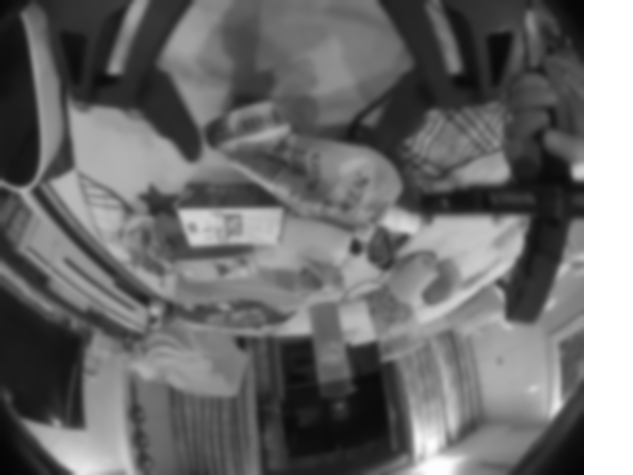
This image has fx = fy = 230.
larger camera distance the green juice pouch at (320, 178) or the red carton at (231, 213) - The red carton
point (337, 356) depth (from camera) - 36.7 cm
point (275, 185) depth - 12.4 cm
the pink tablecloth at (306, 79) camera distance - 12.0 cm
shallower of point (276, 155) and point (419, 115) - Point (419, 115)
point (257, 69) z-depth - 11.2 cm
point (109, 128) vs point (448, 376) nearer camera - Point (109, 128)
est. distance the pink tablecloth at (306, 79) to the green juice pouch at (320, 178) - 6.6 cm
